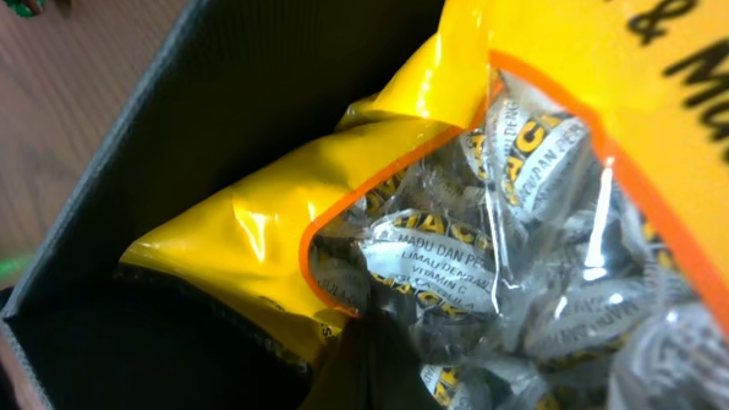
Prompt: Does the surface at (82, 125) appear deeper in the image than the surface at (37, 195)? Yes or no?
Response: no

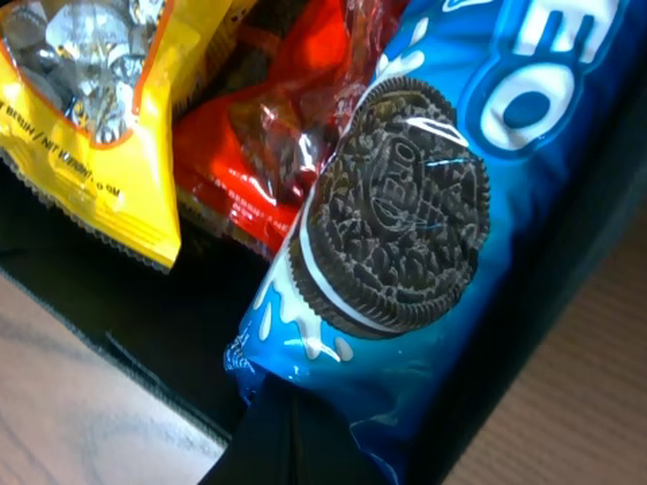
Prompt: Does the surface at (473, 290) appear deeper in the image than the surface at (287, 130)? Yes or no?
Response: no

